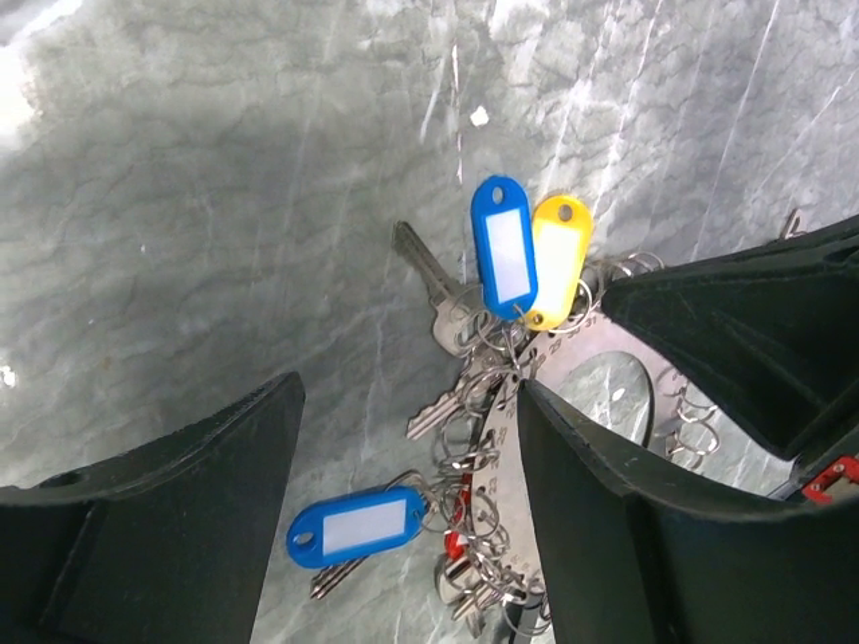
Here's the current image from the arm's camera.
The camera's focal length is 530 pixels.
**As the camera sees it, are both 'the gripper isn't right of the yellow tag at pixel column 561, row 222' and 'the yellow tag at pixel column 561, row 222 isn't left of the gripper' true?**
Yes

**From the camera's view, to sweep the yellow tag at pixel column 561, row 222 away from the gripper, do you sweep to the left?**
No

